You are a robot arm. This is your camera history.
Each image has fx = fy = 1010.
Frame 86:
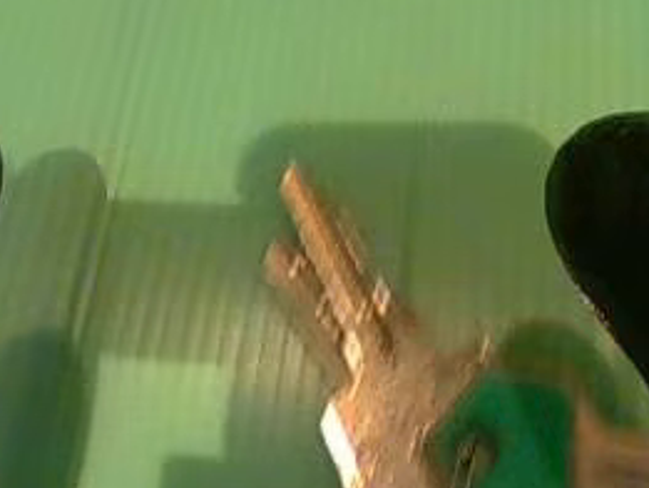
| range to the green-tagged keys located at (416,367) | 129mm |
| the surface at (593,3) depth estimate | 152mm |
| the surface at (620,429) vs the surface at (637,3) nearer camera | the surface at (620,429) |
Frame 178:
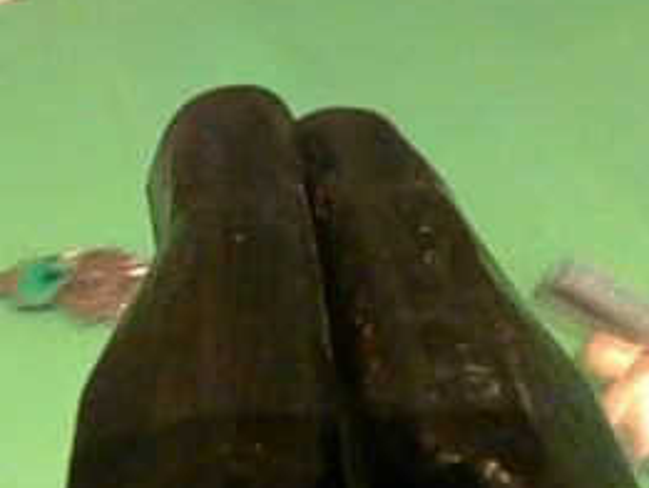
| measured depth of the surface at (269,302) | 65mm |
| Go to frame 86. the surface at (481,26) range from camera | 150mm |
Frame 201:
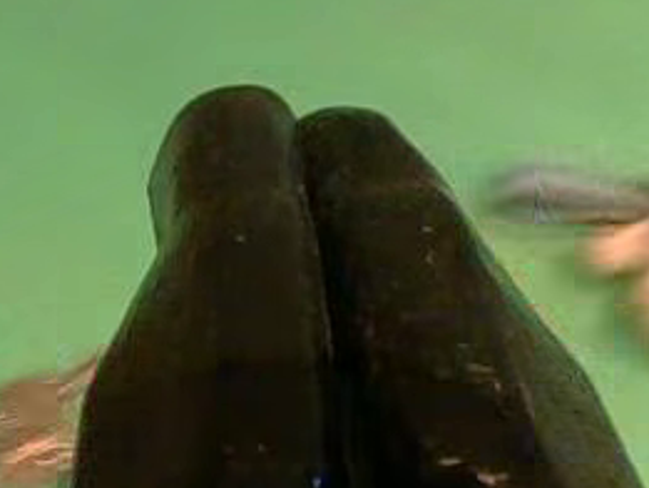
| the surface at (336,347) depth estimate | 67mm |
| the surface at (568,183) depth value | 287mm |
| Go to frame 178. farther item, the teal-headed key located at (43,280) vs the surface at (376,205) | the teal-headed key located at (43,280) |
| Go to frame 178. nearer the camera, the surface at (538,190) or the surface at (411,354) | the surface at (411,354) |
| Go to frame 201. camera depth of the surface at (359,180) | 78mm |
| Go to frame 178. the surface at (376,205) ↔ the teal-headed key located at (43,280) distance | 279mm |
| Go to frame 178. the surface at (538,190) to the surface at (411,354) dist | 330mm |
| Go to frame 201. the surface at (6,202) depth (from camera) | 276mm |
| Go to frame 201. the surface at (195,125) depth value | 87mm |
